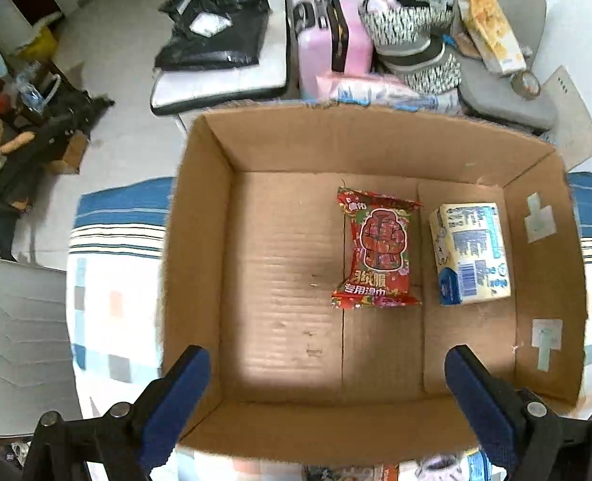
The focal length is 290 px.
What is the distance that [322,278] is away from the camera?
27.3 cm

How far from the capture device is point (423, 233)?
0.910ft

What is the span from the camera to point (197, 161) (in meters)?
0.22

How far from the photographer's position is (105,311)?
0.28 meters

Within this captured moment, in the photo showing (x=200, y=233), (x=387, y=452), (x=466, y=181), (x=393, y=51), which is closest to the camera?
(x=387, y=452)

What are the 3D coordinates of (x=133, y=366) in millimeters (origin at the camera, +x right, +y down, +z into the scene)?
(-180, 131, 262)

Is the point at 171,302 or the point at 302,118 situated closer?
the point at 171,302

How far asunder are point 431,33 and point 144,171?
120.8cm

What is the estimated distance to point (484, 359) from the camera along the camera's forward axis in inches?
9.48

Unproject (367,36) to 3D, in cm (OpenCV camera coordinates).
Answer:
(18.6, -58.6, 67.3)

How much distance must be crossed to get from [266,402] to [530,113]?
1053mm

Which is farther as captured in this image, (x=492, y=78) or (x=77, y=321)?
(x=492, y=78)

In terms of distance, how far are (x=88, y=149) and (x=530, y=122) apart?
6.343 feet

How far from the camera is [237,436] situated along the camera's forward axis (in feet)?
0.57

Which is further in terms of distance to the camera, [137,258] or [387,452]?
[137,258]

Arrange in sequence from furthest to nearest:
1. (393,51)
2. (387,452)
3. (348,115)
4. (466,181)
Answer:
(393,51) → (466,181) → (348,115) → (387,452)

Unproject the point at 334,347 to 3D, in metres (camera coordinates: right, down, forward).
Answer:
(0.034, 0.098, 0.257)

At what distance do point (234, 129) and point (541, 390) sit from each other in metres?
0.38

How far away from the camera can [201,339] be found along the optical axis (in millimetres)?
224

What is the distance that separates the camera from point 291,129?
233 millimetres

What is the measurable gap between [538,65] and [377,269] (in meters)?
1.18

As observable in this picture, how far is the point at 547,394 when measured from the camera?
0.560 ft

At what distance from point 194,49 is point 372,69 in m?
0.55
